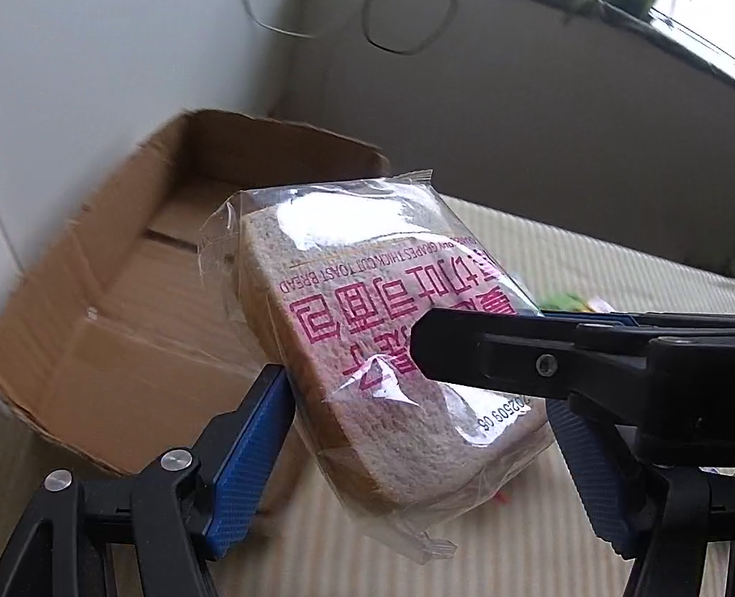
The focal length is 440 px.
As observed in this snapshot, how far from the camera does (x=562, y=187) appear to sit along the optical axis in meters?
0.778

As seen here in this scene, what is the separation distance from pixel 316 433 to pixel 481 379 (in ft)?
0.143

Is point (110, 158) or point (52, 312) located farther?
point (110, 158)

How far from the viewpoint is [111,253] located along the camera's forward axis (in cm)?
26.0

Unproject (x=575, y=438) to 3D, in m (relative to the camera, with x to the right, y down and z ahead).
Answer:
(0.044, 0.032, 0.085)

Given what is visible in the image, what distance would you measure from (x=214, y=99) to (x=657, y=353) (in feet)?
1.651

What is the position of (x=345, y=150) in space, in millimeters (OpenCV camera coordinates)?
(-18, -109, 316)

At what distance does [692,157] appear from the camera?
668mm

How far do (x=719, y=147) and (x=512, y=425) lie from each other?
89.6 centimetres

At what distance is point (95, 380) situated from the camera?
0.220 m

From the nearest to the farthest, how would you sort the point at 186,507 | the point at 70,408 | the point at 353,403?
1. the point at 186,507
2. the point at 353,403
3. the point at 70,408

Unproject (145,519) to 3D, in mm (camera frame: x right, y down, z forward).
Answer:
(-39, 38, 62)

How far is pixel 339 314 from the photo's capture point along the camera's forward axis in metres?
0.117

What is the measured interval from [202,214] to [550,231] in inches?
12.26

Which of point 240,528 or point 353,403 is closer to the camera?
point 240,528

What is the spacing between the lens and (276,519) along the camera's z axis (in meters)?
0.202

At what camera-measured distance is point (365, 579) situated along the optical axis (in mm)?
189

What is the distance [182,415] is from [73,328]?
0.297 ft

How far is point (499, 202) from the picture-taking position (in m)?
0.826

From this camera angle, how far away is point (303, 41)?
64.9 centimetres

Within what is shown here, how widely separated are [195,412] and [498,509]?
6.86 inches

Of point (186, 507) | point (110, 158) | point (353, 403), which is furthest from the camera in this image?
point (110, 158)

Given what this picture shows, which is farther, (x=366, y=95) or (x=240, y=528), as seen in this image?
(x=366, y=95)
